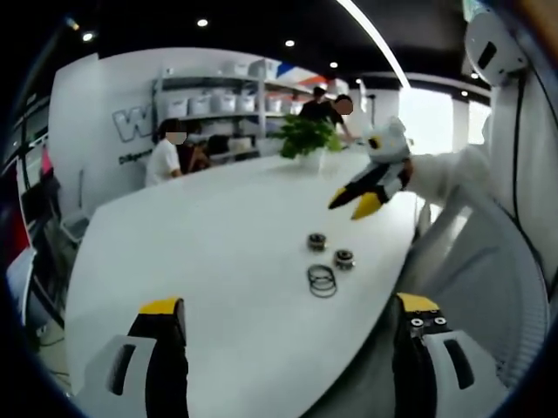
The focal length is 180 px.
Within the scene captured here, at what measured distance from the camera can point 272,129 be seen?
3.00 m

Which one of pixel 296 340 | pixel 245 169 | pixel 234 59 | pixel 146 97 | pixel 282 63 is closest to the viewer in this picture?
pixel 296 340

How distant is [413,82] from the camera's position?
3.10m

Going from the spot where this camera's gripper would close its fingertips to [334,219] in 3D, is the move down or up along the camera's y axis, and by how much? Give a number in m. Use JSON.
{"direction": "up", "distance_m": 0.043}

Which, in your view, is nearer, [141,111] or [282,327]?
[282,327]

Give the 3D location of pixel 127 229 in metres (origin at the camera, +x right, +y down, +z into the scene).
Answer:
(-0.507, 0.053, 0.438)

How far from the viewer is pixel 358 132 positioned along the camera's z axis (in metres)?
4.62

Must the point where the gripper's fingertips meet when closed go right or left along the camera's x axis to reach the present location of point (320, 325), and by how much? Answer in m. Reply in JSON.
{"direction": "right", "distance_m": 0.044}

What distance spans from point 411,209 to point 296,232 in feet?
1.38

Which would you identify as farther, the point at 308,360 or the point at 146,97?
the point at 146,97

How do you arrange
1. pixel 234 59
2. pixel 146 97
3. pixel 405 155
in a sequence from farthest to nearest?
pixel 234 59 → pixel 146 97 → pixel 405 155

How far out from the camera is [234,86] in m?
2.29

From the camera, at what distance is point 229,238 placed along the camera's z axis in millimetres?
408

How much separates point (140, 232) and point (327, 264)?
1.700ft

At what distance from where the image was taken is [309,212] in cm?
51.5

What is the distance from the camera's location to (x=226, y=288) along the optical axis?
0.895 feet

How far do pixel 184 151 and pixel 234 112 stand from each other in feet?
2.90

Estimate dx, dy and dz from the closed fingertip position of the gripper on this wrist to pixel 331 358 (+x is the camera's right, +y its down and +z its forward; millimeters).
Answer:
(53, 114, 49)

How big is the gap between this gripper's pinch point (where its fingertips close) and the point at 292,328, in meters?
0.13

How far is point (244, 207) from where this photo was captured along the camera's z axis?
0.56 metres

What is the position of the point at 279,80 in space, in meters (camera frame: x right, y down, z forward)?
(-0.099, -2.606, 2.958)

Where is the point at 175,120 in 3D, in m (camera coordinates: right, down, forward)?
(-0.880, -0.750, 1.172)

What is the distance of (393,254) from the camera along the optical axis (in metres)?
0.33

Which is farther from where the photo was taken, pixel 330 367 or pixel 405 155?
pixel 405 155

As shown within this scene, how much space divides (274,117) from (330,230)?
300.9cm

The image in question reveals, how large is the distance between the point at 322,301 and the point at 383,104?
574.8 centimetres

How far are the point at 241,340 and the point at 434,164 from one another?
42.9 cm
